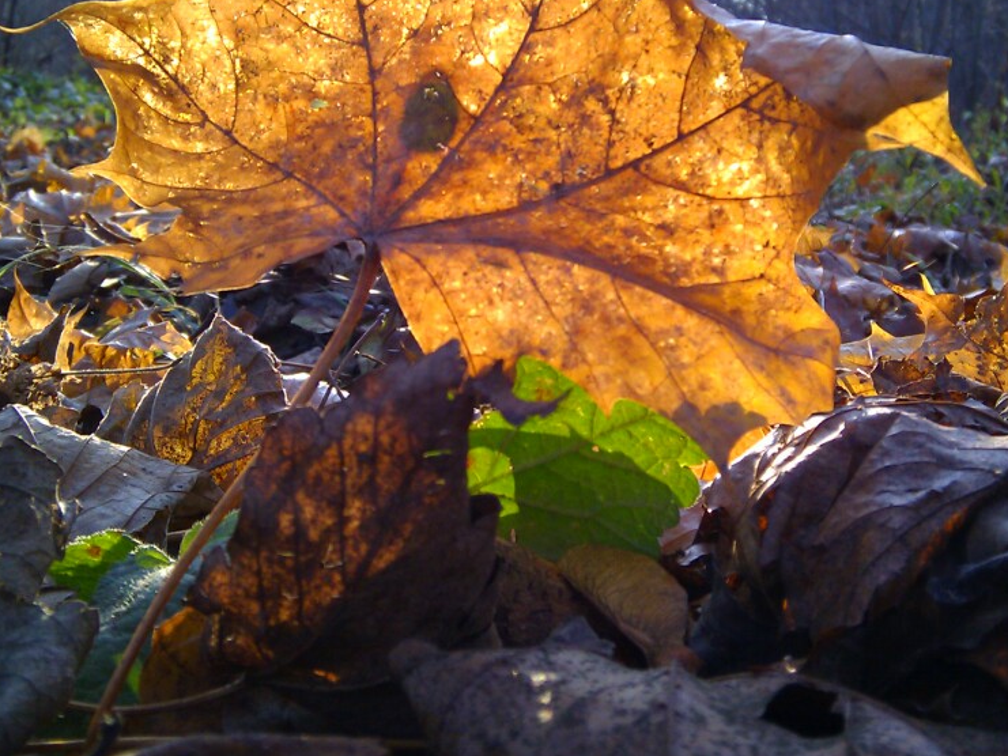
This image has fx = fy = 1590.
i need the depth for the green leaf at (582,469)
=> 27.0 centimeters
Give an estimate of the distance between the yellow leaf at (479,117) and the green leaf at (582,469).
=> 6.3 centimeters
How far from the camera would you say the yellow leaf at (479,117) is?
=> 27.3 centimeters
